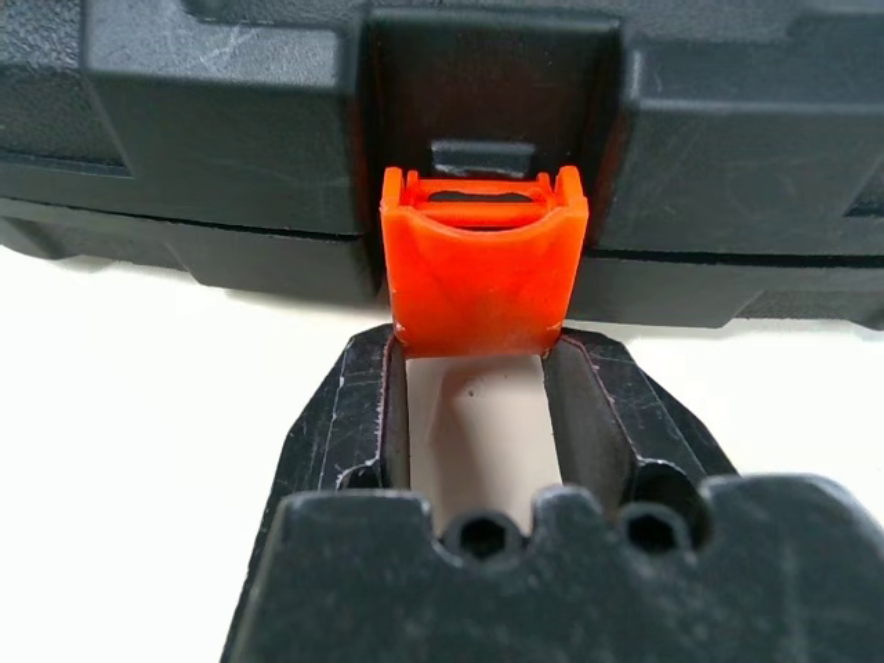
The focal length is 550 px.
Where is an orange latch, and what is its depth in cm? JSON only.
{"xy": [481, 270], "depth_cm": 8.1}
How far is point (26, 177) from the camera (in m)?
0.091
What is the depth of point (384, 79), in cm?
7.7
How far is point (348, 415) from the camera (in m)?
0.070
